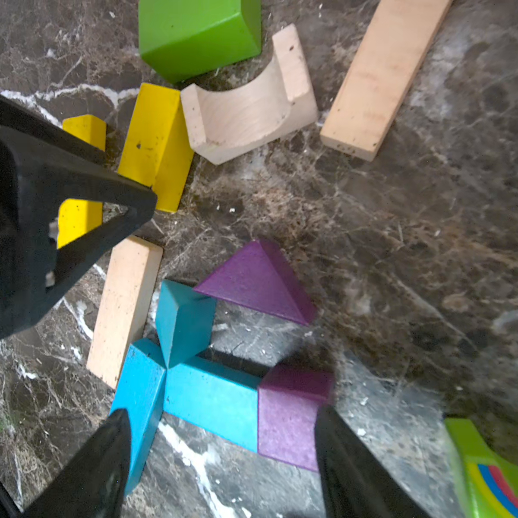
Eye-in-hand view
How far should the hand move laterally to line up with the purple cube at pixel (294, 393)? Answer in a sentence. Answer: Measured left/right from the fingertips, the purple cube at pixel (294, 393) sits 2.9 cm to the right.
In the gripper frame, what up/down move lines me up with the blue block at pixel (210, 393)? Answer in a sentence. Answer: The TCP, moving up or down in gripper coordinates to center on the blue block at pixel (210, 393), needs to go 4.1 cm down.
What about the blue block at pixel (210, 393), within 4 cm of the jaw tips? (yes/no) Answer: No.
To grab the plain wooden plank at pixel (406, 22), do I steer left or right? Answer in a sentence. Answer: To reach the plain wooden plank at pixel (406, 22), the hand has to go right.
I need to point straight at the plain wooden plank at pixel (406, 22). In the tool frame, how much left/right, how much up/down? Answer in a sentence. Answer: Aligning the claw with the plain wooden plank at pixel (406, 22) in the gripper's frame takes 7.3 cm to the right and 11.4 cm up.
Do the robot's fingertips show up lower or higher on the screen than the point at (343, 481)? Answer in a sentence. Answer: The robot's fingertips are higher in the image.
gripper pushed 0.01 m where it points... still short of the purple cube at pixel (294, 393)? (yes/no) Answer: Yes.
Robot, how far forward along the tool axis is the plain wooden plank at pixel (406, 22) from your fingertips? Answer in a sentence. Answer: Only counting the approach direction, the plain wooden plank at pixel (406, 22) is forward of the fingertip plane by 8.1 cm.
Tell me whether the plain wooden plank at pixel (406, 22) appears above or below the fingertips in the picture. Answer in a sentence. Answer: In the picture, the plain wooden plank at pixel (406, 22) is above the fingertips.
